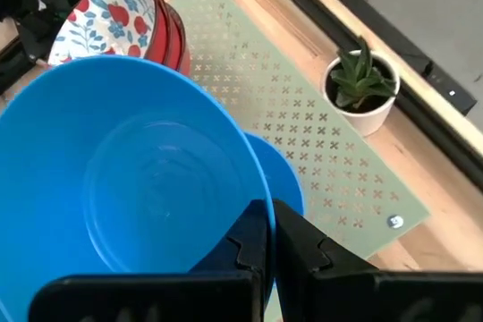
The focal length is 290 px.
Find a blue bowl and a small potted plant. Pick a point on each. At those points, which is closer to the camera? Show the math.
Blue bowl: pixel (115, 175), depth ≈ 14.6 cm
Small potted plant: pixel (360, 84), depth ≈ 29.0 cm
Depths: 14.6 < 29.0
Answer: blue bowl
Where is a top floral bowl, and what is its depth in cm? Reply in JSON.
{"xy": [107, 27], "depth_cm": 26.2}
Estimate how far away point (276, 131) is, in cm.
24.7
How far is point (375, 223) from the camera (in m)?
0.208
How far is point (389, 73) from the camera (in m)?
0.294
